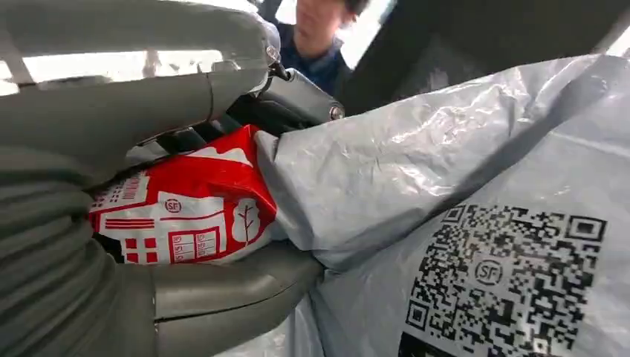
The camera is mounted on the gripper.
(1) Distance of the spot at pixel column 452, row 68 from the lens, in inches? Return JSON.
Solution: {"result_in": 10}
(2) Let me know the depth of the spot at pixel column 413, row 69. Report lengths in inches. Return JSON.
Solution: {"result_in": 11}
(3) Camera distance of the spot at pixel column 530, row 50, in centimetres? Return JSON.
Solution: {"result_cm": 24}
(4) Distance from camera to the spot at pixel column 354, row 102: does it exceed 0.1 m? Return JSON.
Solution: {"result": true}
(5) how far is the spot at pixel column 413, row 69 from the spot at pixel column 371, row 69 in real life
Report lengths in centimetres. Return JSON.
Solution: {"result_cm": 4}
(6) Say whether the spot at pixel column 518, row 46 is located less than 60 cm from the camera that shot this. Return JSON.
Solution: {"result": true}
